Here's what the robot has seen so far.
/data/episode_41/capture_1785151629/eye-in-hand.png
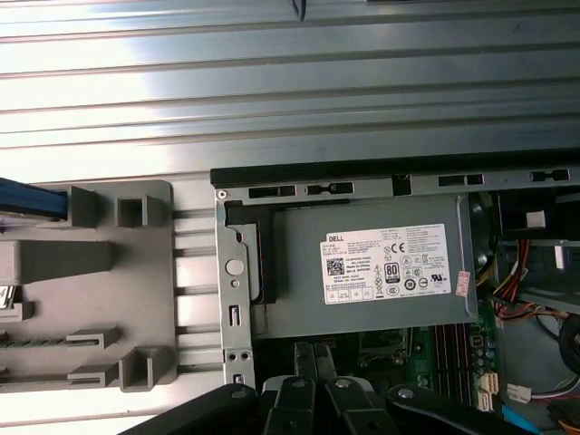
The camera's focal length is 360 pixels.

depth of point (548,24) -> 39.1 cm
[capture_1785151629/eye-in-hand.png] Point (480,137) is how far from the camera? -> 38.3 cm
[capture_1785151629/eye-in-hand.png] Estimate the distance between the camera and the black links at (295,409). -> 9.4 cm
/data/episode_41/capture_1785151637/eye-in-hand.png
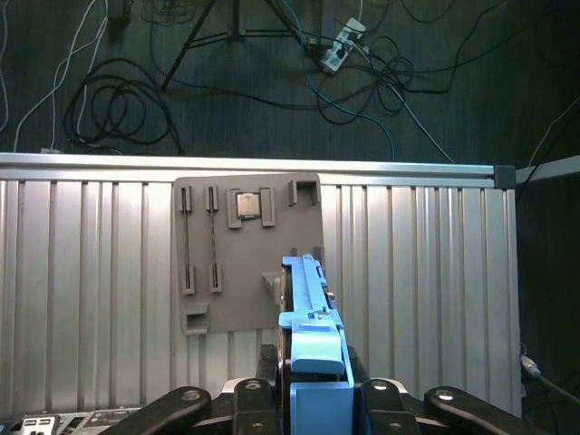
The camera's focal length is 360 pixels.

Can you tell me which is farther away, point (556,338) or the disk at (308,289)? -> point (556,338)
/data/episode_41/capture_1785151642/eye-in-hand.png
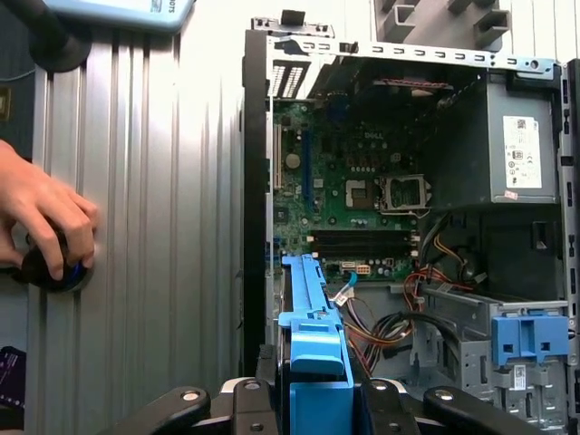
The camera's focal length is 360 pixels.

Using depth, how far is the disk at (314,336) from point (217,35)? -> 49.9 cm
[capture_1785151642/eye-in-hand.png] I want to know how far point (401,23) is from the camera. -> 50.0 cm
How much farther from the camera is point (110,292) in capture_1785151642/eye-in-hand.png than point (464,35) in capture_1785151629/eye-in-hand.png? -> 7.8 cm
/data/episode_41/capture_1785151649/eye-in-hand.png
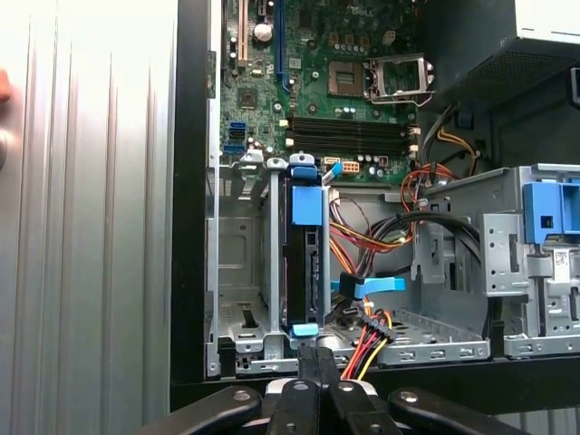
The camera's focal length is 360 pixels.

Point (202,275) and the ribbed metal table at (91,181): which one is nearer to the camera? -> point (202,275)
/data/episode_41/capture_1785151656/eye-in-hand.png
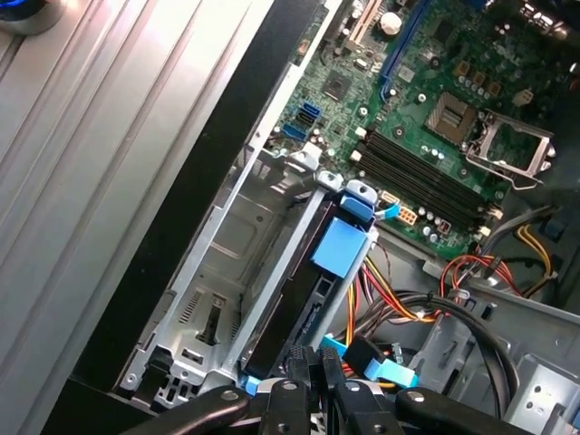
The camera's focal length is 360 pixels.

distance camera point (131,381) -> 16.6 cm
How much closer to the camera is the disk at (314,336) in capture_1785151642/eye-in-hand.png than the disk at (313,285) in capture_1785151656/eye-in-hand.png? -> 6.7 cm
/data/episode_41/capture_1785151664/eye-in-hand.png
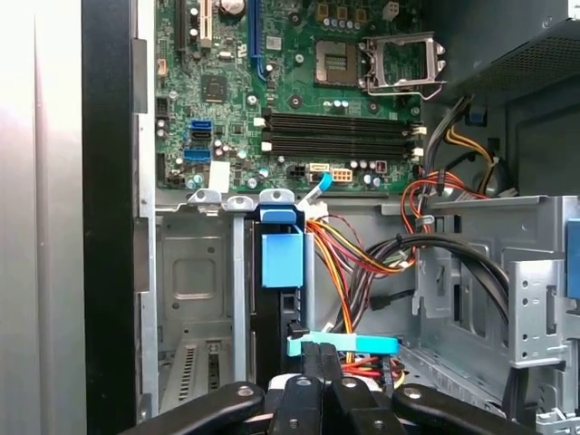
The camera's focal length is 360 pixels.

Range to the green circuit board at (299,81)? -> 32.4 cm
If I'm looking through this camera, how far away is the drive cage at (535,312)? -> 20.2 cm
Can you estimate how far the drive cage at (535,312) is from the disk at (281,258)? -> 15.0 cm
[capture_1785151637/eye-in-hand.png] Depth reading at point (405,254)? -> 55.3 cm
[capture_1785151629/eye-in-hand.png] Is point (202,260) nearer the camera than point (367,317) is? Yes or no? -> no
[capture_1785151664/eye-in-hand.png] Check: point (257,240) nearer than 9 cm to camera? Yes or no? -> no
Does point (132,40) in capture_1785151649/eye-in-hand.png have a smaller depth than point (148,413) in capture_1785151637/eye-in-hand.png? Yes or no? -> no
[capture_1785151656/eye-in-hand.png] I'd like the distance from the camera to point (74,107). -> 31.6 cm
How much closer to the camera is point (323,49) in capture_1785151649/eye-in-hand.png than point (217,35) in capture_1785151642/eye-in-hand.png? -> 9.7 cm
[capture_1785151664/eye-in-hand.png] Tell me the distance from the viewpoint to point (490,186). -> 36.9 cm
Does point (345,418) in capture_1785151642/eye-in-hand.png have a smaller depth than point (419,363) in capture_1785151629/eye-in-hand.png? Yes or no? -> yes
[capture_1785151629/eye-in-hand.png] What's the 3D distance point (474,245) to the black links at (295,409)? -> 33.7 cm
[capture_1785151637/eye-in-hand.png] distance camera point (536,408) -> 150.3 cm
